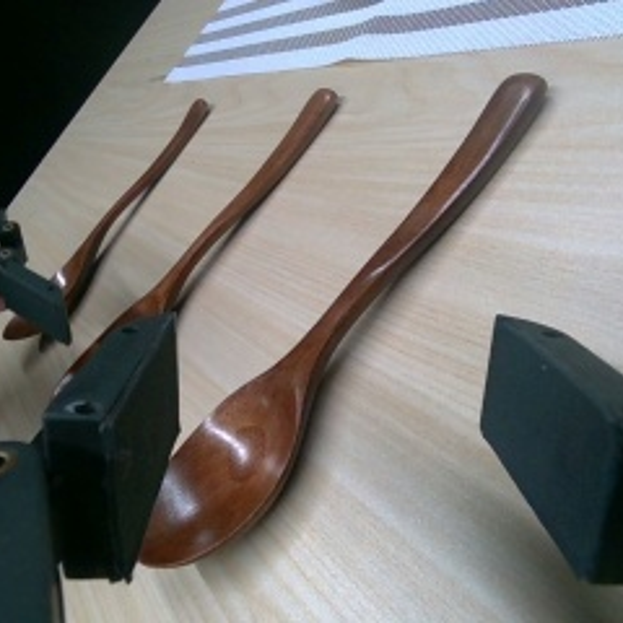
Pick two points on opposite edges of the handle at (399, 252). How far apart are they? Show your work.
Physical size ≈ 11.1 cm
Edges: (306, 371), (539, 76)
Apparent size = √((539 - 306)² + (371 - 76)²) = 376 px
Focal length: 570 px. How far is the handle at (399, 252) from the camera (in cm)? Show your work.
Distance from the camera = focal length × physical size / apparent size = 570 × 11.1 / 376 = 16.8 cm
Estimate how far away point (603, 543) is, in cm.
6.6
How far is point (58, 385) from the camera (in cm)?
28.3
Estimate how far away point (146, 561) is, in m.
0.156
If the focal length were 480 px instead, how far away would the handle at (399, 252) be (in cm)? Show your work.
Distance from the camera = focal length × physical size / apparent size = 480 × 11.1 / 376 = 14.2 cm
